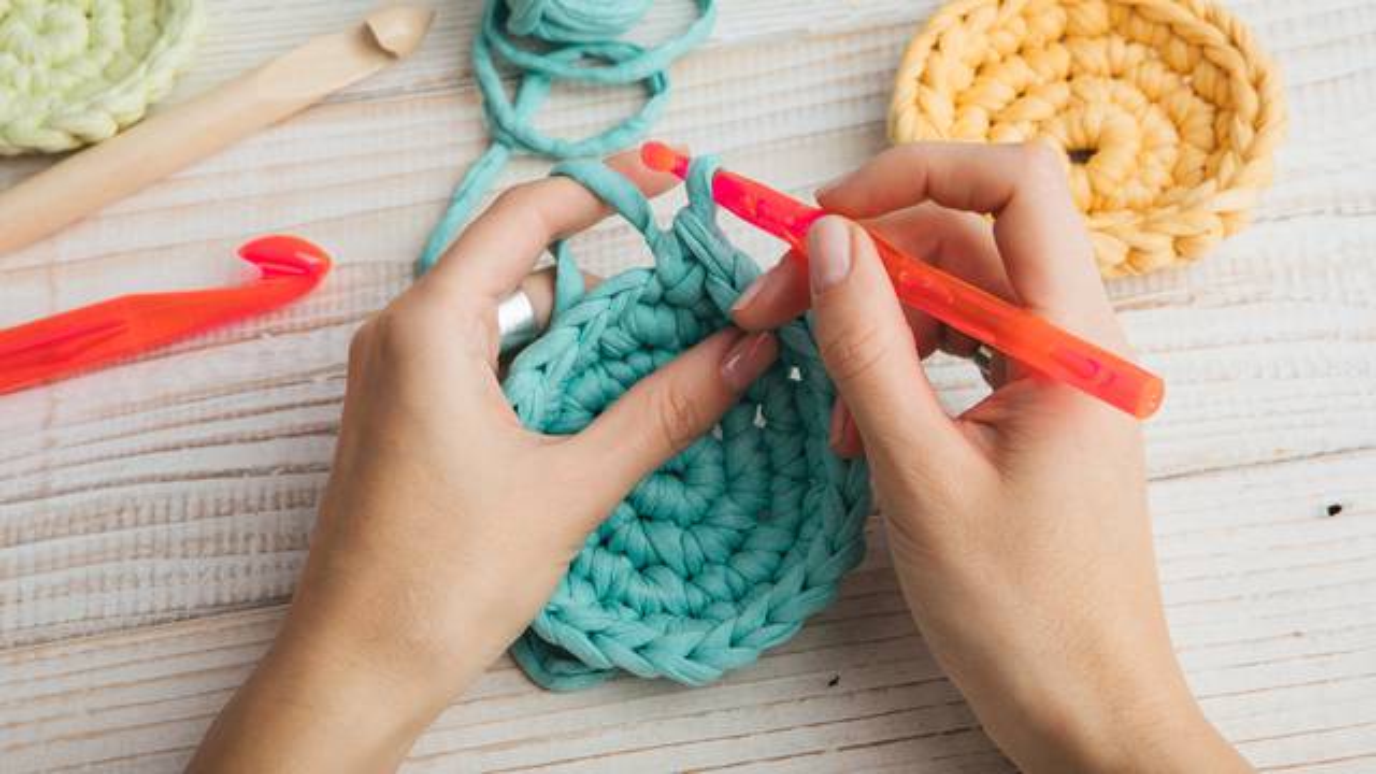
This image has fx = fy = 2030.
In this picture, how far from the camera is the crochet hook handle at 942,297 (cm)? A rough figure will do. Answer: 51 cm.
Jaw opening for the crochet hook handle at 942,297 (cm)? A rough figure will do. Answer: About 1 cm, judging by the image.
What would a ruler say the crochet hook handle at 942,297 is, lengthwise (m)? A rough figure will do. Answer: Approximately 0.14 m.
